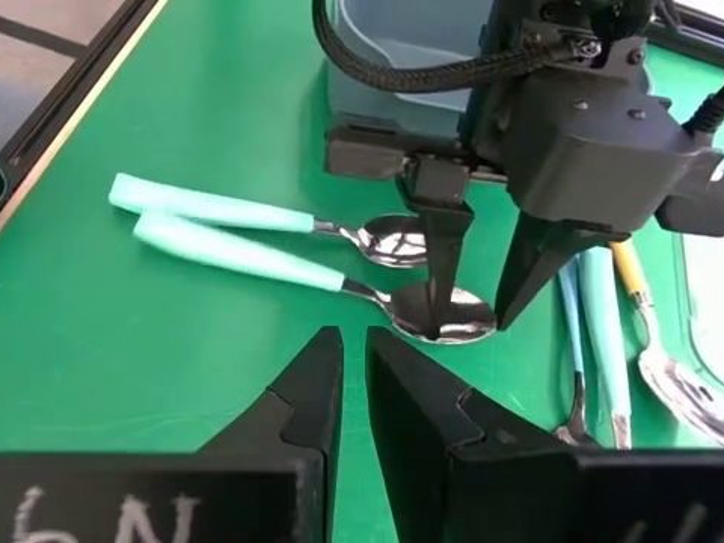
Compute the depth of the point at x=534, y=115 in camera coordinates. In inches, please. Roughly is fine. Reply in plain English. The range from the camera to the point at x=534, y=115 is 7 inches.
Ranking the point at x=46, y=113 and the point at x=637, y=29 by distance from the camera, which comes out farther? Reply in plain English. As for the point at x=46, y=113 and the point at x=637, y=29, the farther away is the point at x=46, y=113.
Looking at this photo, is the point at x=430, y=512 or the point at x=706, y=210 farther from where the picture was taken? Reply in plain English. Comparing the point at x=430, y=512 with the point at x=706, y=210, the object at greater depth is the point at x=706, y=210.
